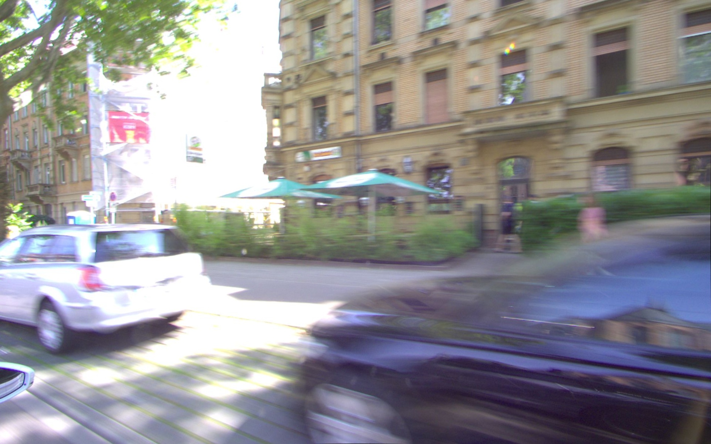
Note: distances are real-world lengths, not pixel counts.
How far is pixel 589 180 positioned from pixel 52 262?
14.6 meters

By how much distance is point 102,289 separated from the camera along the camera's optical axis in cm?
411

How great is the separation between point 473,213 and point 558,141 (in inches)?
149

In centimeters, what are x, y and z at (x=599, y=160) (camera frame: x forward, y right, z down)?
(1271, 851, -232)

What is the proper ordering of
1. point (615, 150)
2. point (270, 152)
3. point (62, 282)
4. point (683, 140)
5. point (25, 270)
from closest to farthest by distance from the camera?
point (62, 282) → point (25, 270) → point (683, 140) → point (615, 150) → point (270, 152)

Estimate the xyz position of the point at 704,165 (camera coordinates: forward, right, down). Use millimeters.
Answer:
(12973, 12443, -2175)

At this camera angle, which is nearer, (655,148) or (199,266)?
(199,266)

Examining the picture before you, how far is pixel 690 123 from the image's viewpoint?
11267 mm

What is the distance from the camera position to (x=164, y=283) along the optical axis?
15.2 ft

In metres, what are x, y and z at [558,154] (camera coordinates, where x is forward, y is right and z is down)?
(12.82, 7.15, -2.50)

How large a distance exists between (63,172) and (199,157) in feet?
88.1

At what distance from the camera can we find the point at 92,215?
2484 centimetres

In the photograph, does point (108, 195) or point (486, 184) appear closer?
point (486, 184)

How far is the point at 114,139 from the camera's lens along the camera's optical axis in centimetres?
2525

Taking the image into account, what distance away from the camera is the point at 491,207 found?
14.2 meters

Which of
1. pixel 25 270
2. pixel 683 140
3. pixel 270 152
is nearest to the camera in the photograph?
pixel 25 270

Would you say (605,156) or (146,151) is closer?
(605,156)

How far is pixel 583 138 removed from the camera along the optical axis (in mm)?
12621

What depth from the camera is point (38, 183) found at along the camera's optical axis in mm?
35847

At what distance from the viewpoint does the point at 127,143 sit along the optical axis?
2532 cm

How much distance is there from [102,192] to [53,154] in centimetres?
1667

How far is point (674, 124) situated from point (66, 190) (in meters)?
41.6

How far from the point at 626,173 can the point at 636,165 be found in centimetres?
43
